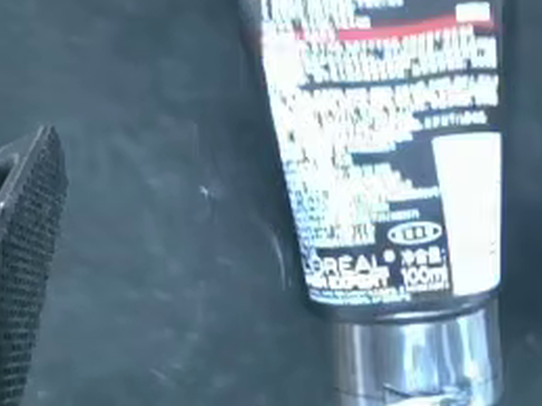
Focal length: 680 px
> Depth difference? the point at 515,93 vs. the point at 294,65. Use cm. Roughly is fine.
about 3 cm
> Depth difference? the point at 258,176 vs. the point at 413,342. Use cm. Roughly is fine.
about 3 cm
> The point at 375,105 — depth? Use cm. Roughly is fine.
about 16 cm
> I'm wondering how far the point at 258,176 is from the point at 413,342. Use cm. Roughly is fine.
about 6 cm
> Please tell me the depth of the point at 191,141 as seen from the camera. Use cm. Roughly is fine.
about 18 cm
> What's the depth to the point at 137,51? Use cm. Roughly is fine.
about 17 cm
